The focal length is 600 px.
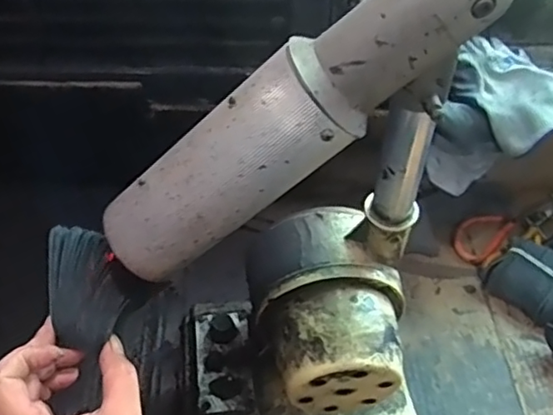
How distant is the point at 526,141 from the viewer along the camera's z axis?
0.616m

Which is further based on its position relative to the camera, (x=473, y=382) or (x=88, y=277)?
(x=473, y=382)

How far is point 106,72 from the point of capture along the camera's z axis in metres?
0.639

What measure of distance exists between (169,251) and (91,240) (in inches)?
2.67

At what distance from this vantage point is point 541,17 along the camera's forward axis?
2.465 ft

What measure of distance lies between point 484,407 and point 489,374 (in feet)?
0.123

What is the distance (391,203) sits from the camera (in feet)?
1.459

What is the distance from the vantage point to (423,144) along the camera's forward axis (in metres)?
0.403

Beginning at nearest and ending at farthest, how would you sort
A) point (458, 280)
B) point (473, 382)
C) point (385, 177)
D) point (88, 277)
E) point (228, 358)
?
point (88, 277), point (385, 177), point (228, 358), point (473, 382), point (458, 280)

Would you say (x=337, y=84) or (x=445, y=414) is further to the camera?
(x=445, y=414)

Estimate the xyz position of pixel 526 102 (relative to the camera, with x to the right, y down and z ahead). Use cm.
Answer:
(25.2, -10.5, 62.2)

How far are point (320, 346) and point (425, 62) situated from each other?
0.232 metres

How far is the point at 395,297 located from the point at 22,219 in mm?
433

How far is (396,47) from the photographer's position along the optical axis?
0.964 feet

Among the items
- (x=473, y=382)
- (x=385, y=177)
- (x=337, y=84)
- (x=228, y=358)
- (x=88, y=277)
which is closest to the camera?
(x=337, y=84)

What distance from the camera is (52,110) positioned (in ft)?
2.125

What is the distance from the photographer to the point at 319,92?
0.993 feet

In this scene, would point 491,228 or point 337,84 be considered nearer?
point 337,84

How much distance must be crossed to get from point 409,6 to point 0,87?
19.66 inches

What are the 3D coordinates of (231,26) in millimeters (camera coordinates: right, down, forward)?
(-47, -190, 629)

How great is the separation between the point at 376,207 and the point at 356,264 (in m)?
0.050

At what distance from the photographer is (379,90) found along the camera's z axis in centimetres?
30.8

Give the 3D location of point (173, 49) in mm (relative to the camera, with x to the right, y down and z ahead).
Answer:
(-111, -170, 646)
